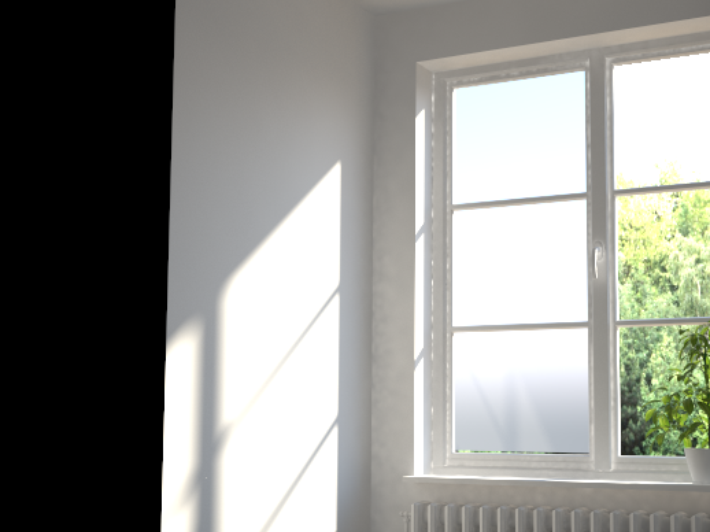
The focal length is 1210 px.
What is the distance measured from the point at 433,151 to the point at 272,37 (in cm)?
93

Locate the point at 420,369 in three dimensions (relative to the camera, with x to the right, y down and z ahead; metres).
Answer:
(0.24, 0.38, 4.47)

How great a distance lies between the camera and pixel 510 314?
448cm

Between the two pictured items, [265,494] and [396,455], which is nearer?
[265,494]

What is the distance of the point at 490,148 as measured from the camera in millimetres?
4607

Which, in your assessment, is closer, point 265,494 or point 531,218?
point 265,494

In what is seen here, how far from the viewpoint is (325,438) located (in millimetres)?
4180

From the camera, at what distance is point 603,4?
4.27 meters

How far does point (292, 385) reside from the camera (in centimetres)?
401

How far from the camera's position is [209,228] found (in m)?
3.64

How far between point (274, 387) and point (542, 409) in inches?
41.4

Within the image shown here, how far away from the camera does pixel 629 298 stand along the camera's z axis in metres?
12.0

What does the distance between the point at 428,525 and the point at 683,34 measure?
6.28 ft

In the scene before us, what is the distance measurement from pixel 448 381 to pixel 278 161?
1.12m

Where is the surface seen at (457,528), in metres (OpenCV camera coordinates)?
(0.35, 0.90, 4.16)

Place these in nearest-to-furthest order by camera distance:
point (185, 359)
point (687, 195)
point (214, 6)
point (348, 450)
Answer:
point (185, 359) → point (214, 6) → point (348, 450) → point (687, 195)

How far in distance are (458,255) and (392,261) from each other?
0.27 metres

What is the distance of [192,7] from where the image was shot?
3632mm

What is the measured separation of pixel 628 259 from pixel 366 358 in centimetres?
800

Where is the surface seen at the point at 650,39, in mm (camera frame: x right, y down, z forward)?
(1035, -794, 4319)

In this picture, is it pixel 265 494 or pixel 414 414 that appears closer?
pixel 265 494

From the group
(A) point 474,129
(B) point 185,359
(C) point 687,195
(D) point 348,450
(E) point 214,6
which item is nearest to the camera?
(B) point 185,359

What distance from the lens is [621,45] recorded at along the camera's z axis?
438cm
